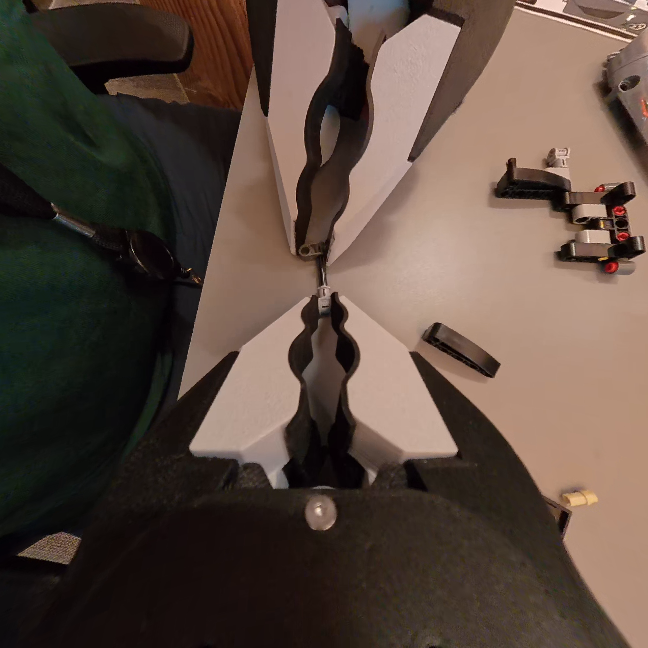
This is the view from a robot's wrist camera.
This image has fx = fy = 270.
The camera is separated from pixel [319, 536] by 4.6 cm.
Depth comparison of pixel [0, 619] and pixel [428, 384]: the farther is pixel [0, 619].
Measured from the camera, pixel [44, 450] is 13.0 cm away.
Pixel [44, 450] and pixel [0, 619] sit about 15.0 cm from each other.
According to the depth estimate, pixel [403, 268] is 15.9 cm from the camera.
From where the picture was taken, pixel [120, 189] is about 15.3 cm away.
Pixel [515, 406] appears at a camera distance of 13.8 cm.
